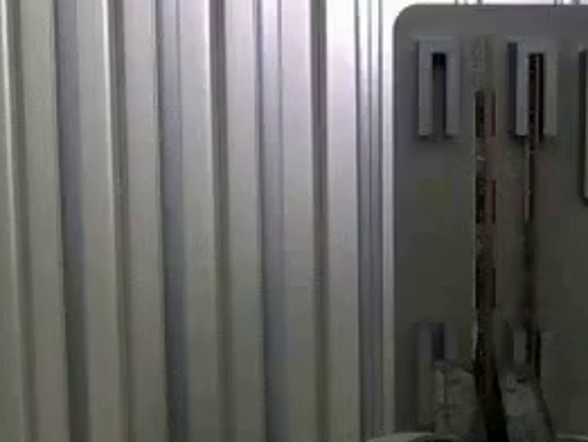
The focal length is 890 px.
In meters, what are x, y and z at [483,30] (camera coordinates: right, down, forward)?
(0.072, -0.072, 0.329)

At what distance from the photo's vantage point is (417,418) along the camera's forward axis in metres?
0.35

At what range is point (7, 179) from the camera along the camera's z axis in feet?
1.21

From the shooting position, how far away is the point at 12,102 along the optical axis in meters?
0.36

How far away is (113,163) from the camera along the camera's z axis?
14.29 inches

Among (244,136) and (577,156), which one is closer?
(577,156)

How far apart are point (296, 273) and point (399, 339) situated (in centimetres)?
4.9

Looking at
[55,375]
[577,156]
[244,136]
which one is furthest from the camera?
[55,375]

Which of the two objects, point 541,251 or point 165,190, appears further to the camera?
point 165,190

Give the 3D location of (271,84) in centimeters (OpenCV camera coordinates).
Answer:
(-0.8, -5.4, 35.2)

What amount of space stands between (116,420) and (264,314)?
7.4 centimetres

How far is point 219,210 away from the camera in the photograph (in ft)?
1.19

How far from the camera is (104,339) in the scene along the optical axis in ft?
1.23

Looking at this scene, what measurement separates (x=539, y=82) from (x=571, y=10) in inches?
1.51

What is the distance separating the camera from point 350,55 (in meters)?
0.35

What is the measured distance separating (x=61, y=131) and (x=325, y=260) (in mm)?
115

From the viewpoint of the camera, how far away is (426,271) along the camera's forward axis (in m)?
0.35

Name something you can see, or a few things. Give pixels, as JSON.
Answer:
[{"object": "ram", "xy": [490, 323]}]
